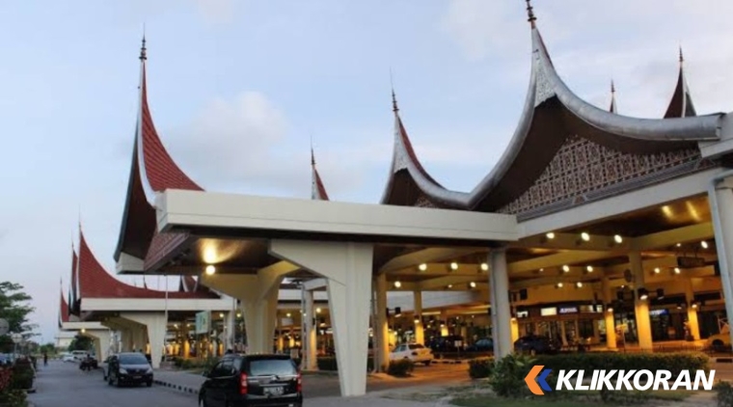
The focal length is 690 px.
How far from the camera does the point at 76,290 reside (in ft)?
182

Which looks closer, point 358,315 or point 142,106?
point 358,315

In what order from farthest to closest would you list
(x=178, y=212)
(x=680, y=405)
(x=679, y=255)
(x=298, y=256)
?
(x=679, y=255), (x=298, y=256), (x=178, y=212), (x=680, y=405)

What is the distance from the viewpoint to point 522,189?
67.9 feet

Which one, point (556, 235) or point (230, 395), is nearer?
point (230, 395)

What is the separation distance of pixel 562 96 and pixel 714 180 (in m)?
4.93

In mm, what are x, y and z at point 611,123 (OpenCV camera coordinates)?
(5905, -1914, 16516)

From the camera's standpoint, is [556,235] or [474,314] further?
[474,314]

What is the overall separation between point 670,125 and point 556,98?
423cm

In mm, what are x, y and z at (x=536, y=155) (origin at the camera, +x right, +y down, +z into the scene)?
(4924, -1381, 19859)

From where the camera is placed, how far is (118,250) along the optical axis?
2681 cm

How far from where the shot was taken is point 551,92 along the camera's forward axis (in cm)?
1880

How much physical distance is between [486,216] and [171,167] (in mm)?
9760

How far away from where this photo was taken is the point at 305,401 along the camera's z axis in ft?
60.7

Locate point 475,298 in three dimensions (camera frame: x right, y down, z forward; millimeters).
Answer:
(7096, 6158, 44500)

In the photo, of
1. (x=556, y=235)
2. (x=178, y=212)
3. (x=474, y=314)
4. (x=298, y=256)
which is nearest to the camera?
(x=178, y=212)

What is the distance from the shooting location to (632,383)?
17656 millimetres

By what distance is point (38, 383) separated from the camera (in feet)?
122

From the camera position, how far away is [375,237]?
64.1ft

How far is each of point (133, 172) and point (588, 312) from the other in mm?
29078

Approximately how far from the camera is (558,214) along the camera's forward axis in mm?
19062

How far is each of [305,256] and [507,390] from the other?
635 cm

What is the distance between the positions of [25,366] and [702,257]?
30.6m
